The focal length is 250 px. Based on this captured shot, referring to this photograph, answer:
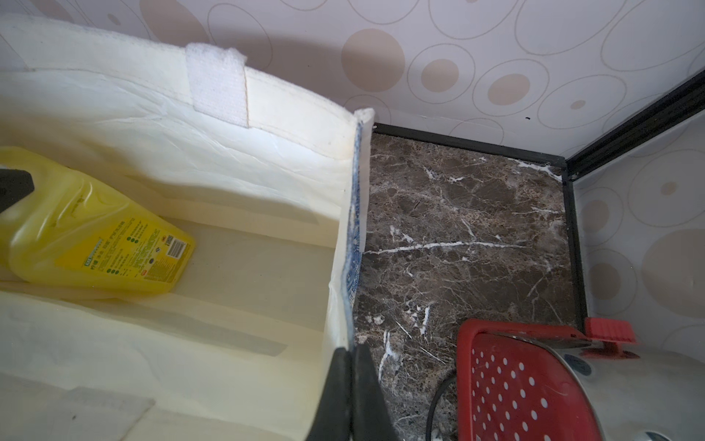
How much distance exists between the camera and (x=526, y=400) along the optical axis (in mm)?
223

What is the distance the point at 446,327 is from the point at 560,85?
381 millimetres

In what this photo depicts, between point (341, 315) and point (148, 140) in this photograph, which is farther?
point (148, 140)

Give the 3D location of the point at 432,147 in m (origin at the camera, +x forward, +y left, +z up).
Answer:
(0.472, -0.156, 0.128)

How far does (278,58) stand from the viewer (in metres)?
0.43

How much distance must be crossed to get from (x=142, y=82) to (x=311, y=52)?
0.31 m

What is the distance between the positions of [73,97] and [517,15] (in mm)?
453

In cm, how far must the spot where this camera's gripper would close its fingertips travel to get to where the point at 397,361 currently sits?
30.5

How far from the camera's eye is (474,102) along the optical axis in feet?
1.41

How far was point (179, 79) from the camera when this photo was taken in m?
0.14

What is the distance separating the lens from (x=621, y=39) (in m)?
0.30

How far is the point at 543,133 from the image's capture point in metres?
0.46

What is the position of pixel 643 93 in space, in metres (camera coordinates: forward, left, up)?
(0.355, -0.422, 0.169)

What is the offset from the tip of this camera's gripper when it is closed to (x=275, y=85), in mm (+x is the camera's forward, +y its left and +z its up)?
(40, 42, 119)

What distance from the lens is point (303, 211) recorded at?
282 millimetres

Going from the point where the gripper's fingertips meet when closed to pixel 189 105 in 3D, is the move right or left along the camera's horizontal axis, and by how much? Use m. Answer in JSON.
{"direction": "left", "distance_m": 0.105}

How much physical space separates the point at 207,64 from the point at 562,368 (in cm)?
33.1

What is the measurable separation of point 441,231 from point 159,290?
0.42m

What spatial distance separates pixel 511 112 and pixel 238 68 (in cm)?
46.5

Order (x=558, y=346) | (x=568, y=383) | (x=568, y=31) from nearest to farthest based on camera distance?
(x=568, y=383) → (x=558, y=346) → (x=568, y=31)

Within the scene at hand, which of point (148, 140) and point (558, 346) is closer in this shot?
point (148, 140)

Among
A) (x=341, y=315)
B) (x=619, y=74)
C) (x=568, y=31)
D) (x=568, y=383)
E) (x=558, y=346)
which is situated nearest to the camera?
(x=341, y=315)

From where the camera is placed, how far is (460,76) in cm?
39.2

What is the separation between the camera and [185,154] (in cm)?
21.6

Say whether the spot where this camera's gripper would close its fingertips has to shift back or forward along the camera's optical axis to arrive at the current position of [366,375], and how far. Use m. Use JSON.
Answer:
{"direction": "back", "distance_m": 0.019}

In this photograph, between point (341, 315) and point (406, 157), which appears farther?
point (406, 157)

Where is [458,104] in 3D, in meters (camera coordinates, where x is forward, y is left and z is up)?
(0.440, -0.192, 0.190)
